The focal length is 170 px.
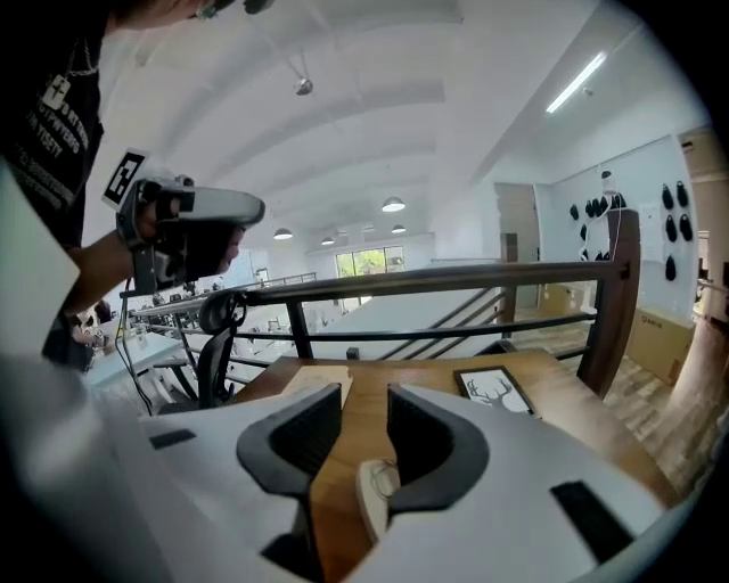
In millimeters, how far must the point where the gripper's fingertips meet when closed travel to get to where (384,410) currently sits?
326

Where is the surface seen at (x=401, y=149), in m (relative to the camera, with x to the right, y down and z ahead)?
(0.757, -3.060, 2.930)

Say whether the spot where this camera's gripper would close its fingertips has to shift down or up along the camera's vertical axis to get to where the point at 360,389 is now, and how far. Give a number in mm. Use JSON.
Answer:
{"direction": "down", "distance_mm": 201}

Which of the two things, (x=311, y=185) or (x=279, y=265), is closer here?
(x=311, y=185)

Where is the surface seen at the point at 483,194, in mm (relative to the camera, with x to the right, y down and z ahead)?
(1986, -1714, 2317)

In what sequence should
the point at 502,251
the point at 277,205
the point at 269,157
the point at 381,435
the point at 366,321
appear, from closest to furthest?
the point at 381,435 → the point at 502,251 → the point at 366,321 → the point at 269,157 → the point at 277,205

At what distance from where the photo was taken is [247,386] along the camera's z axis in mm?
473

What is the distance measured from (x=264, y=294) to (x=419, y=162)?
4.427m

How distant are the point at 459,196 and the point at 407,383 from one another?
361.6 cm

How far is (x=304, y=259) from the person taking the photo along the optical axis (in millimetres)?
6453

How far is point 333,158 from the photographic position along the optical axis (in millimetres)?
3067

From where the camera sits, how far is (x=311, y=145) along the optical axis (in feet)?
8.414

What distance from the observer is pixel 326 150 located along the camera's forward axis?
2792 mm

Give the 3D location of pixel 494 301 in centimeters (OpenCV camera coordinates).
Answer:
(150.4, 6.1, 172.8)

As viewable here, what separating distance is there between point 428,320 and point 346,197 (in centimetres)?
457.0

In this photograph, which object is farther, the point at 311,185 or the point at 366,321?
the point at 311,185

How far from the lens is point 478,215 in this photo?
2439 millimetres

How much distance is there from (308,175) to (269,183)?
1.000 metres

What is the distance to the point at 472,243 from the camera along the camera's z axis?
112.81 inches

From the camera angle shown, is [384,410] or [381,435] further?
[384,410]

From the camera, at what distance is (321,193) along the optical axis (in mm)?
4432

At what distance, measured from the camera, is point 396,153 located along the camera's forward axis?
3039 mm

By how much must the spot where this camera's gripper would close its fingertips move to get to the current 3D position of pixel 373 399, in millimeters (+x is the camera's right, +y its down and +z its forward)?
(26, 204, 286)

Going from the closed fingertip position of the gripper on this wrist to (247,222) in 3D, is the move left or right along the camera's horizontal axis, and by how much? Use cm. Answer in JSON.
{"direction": "left", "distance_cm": 10.5}

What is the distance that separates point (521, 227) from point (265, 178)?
539.3 centimetres

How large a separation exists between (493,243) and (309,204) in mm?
5119

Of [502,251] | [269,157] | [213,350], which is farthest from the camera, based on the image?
[269,157]
